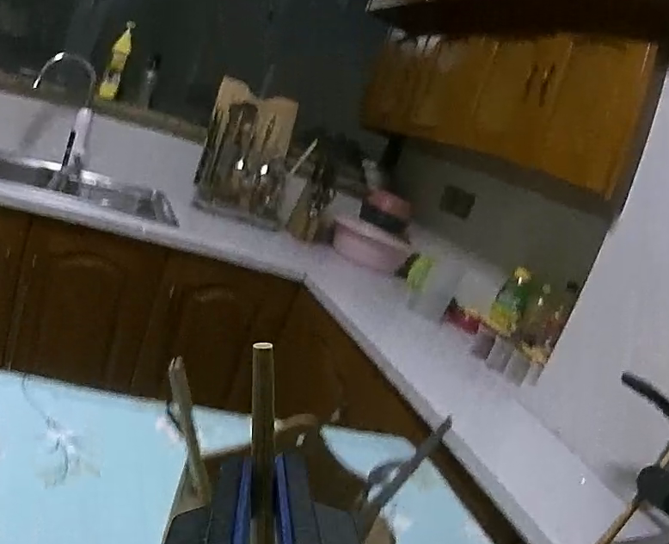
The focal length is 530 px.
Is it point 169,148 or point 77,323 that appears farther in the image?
point 169,148

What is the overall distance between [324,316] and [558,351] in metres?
0.55

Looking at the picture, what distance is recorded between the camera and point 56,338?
3.981ft

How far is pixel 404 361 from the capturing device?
1021 millimetres

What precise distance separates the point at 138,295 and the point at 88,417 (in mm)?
773

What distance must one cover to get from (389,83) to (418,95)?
210mm

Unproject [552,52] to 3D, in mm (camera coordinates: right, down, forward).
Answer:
(551, -548, 1159)

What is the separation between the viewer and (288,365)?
1373 mm

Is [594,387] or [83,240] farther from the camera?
[83,240]

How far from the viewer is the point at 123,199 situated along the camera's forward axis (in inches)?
55.71

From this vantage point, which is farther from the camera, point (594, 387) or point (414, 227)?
point (414, 227)

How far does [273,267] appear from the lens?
1.39 m

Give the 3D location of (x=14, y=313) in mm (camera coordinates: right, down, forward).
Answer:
(-792, 89, 1146)

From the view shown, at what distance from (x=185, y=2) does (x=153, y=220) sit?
3.067 feet

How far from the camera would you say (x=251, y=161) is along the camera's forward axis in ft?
5.37

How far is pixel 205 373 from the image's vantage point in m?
1.41

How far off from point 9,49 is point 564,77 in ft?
5.64

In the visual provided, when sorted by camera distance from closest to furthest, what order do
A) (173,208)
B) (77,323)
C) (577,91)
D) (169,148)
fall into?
(577,91) < (77,323) < (173,208) < (169,148)

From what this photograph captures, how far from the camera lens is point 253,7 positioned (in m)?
1.80

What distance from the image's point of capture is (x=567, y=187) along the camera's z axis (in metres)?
1.14

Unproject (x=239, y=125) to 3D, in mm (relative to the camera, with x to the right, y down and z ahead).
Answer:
(-283, -458, 1586)

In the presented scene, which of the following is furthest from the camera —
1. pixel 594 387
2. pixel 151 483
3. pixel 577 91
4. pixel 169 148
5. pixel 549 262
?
pixel 169 148

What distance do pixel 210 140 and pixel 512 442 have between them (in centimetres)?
122.9
